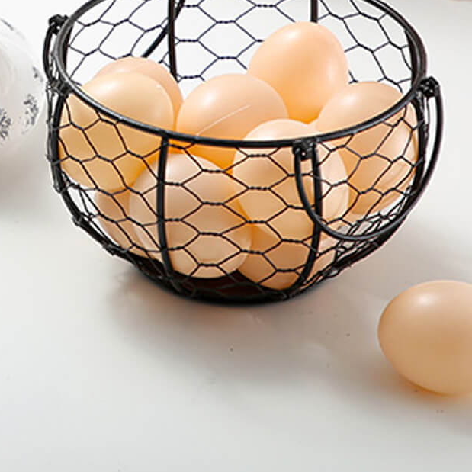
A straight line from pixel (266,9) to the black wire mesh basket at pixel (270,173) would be 32.9 centimetres long.
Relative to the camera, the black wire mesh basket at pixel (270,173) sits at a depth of 71.8 centimetres.
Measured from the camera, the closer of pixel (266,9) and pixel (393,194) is pixel (393,194).
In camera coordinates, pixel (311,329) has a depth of 77.0 centimetres.
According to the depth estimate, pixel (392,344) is 73.4 centimetres from the camera.
